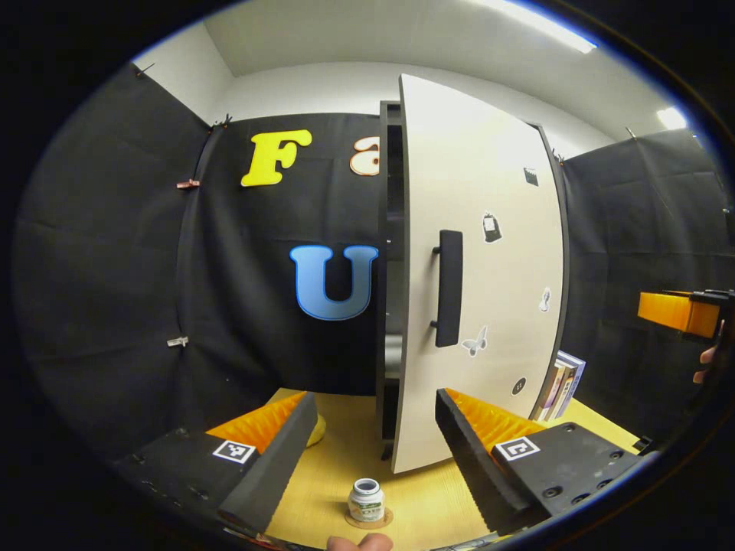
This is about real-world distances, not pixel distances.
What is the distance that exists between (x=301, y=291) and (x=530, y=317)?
2.300ft

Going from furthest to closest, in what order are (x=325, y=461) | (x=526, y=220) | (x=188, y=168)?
(x=188, y=168), (x=325, y=461), (x=526, y=220)

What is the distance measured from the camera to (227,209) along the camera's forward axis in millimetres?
816

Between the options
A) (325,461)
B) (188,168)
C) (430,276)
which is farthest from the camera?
(188,168)

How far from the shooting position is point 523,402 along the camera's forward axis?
0.351 metres

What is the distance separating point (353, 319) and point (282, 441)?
75.7cm

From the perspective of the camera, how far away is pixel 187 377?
684mm

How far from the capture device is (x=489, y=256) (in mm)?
310

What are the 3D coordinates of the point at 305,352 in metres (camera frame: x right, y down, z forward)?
(-0.224, 0.315, 0.828)

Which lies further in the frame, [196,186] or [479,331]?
[196,186]

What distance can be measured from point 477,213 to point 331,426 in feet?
2.362

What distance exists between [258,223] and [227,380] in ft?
2.377

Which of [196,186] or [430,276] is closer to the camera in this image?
[430,276]

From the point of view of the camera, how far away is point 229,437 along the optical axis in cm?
7.4

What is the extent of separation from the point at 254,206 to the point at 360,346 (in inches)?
27.91

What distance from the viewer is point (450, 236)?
0.917ft

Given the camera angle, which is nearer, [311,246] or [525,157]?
[525,157]

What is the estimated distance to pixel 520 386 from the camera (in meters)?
0.342

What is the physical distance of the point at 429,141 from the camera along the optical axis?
0.929 feet

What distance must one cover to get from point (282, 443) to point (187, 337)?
0.940 meters

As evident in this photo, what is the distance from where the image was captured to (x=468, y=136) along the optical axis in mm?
300

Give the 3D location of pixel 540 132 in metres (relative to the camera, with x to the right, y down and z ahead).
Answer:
(0.385, -0.369, 0.355)

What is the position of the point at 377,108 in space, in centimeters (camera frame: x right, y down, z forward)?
(4.4, -90.8, 91.4)
